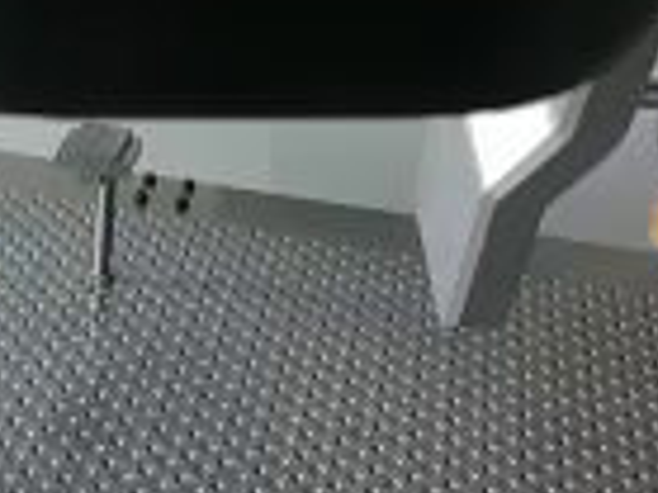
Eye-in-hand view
The 3D distance between the point at <579, 196> and the point at <224, 196> comes to 59.6 centimetres.
The distance between the lens and the point at <324, 234> is 102.2 centimetres.
Looking through the camera, the point at <205, 220> is about 101.8 centimetres away.
The distance from the camera to the point at <627, 334> comes out to 96.1 centimetres.
From the viewpoint of this photo, the point at <68, 201> is 101.5 centimetres away.
Of the point at <224, 196> and the point at <281, 348>, the more remote from the camera is the point at <224, 196>.
As the crow flies, the point at <205, 220> to the point at <324, 234> is 8.3 centimetres.
The point at <579, 196> sits 155.2 centimetres from the camera.
